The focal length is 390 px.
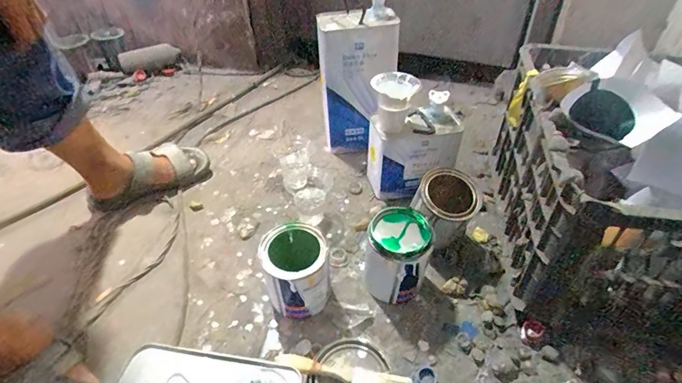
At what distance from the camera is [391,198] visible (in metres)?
0.85

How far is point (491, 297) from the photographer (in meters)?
0.70

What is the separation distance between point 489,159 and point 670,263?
1.564ft

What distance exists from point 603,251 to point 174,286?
69.0 cm

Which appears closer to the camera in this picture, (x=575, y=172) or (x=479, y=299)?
(x=575, y=172)

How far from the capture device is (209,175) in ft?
3.10

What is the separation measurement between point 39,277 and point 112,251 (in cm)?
13.2

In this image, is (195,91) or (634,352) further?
(195,91)

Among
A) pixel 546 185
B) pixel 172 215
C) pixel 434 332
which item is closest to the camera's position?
pixel 546 185

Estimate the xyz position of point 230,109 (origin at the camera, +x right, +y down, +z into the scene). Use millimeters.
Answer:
(-328, -244, 1174)

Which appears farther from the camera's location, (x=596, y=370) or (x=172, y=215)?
(x=172, y=215)

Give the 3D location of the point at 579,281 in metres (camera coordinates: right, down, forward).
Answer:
(0.353, 0.132, 0.584)

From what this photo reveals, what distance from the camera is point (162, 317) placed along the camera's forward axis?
0.68m

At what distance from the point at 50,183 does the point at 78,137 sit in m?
0.38

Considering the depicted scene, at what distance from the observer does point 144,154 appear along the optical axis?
0.87 meters

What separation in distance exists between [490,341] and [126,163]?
0.76m

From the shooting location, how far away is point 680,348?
0.58m

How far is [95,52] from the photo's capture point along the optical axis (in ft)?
4.23

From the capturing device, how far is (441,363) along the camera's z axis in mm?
626

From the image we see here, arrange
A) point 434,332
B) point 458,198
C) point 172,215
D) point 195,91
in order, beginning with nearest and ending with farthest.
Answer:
point 434,332 < point 458,198 < point 172,215 < point 195,91

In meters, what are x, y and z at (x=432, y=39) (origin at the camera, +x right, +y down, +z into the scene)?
(0.367, -0.612, 1.591)

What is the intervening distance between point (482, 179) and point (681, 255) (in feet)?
1.50

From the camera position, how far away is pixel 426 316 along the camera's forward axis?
2.241 feet
